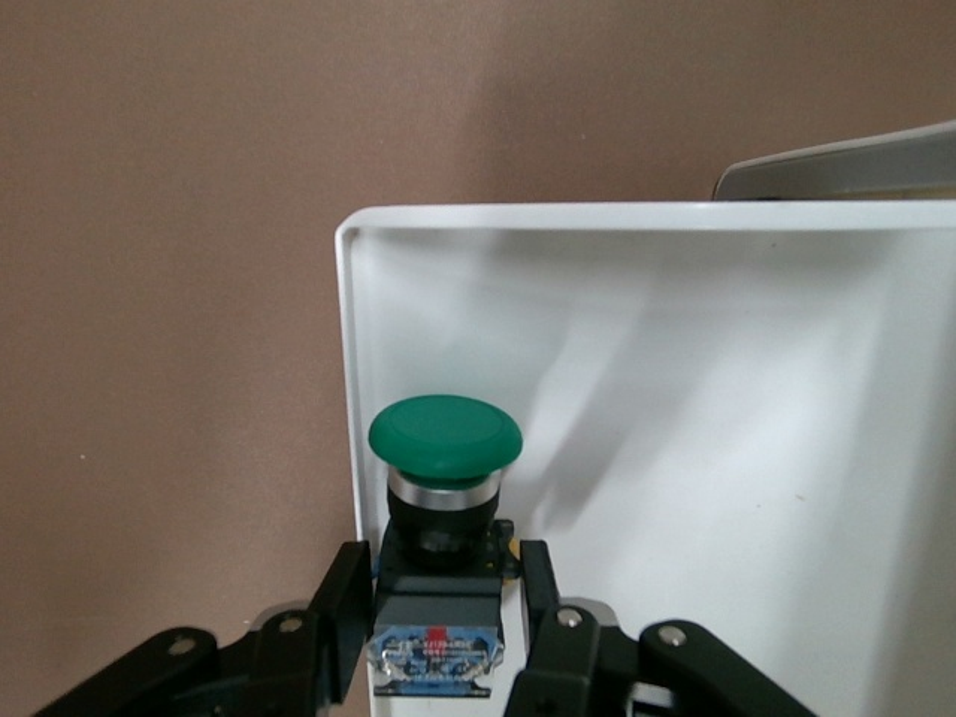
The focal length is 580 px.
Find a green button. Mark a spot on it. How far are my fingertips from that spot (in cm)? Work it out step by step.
Where the fingertips would meet: at (443, 571), depth ≈ 16.4 cm
Green button: at (445, 441), depth ≈ 13.5 cm
Forward = object depth − fingertip depth = 13.5 − 16.4 = -2.9 cm
Right of the fingertips ≈ 0.2 cm
Down from the fingertips ≈ -4.1 cm
Straight-line distance = √(forward² + right² + down²) = √((-2.9)² + 0.2² + (-4.1)²) = 5.0 cm
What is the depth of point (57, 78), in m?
0.213
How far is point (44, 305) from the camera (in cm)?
23.7
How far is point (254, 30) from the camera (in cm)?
21.0
